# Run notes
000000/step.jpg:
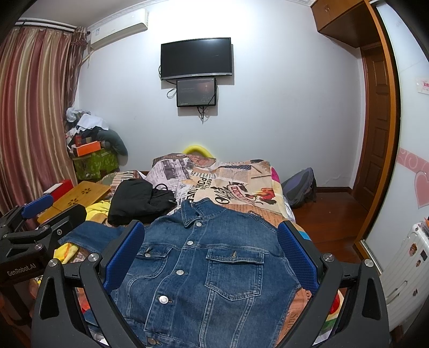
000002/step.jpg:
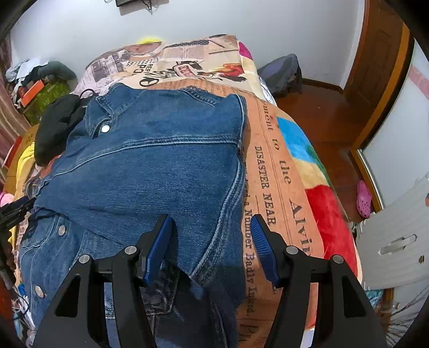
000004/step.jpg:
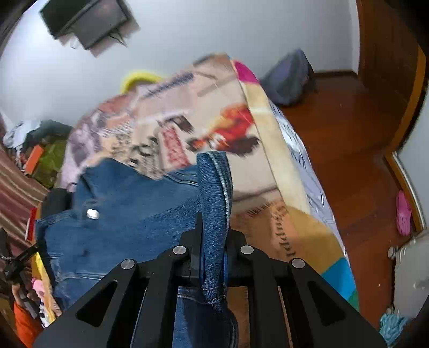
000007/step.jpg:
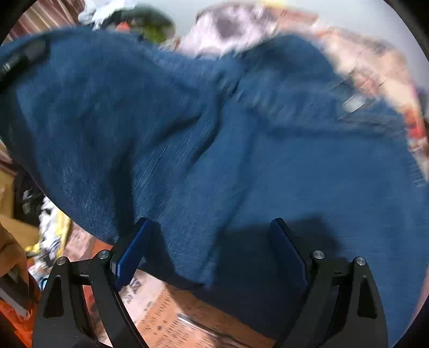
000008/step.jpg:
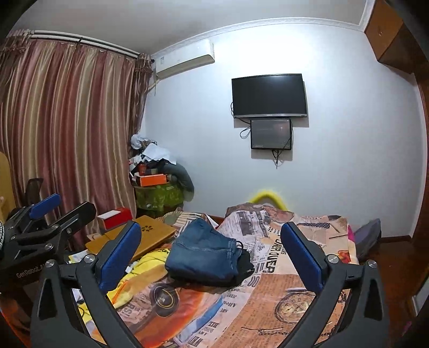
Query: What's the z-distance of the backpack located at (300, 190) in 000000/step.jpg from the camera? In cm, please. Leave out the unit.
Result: 146.7
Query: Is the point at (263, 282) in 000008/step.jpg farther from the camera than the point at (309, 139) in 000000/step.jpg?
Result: No
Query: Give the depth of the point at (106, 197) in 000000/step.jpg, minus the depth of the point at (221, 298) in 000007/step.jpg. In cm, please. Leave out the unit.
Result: 85.2
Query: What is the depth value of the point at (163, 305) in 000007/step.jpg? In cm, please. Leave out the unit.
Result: 11.5
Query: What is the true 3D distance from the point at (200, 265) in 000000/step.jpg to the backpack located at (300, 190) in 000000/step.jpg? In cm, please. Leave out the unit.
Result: 146.6
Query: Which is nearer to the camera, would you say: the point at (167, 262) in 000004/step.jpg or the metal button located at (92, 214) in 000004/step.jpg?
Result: point at (167, 262) in 000004/step.jpg
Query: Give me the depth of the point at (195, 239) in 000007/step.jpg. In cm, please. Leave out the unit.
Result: 11.6
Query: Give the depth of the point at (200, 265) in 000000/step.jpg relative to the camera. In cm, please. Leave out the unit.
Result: 33.7
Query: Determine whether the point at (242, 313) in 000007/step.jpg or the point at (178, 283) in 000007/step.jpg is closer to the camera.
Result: point at (242, 313) in 000007/step.jpg
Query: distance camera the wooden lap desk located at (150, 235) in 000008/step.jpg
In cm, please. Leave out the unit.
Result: 87.5
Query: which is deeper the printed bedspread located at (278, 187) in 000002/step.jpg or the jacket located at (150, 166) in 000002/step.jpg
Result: printed bedspread
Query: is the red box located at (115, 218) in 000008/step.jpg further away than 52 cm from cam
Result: Yes
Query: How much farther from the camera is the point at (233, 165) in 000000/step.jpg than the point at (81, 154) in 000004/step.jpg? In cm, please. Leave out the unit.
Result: 54.0
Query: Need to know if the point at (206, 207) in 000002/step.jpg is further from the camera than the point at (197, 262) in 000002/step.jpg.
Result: Yes
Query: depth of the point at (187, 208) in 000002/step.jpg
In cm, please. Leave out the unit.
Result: 12.4
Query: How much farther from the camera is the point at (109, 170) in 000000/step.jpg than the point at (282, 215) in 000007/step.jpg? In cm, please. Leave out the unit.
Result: 153.8
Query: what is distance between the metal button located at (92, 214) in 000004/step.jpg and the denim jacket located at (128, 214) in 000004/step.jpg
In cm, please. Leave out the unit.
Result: 9.6
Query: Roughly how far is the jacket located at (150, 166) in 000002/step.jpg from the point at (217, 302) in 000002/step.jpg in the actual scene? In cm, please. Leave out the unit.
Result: 12.7
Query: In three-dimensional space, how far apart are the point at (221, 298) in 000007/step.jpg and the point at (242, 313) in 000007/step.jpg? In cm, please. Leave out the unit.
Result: 2.1
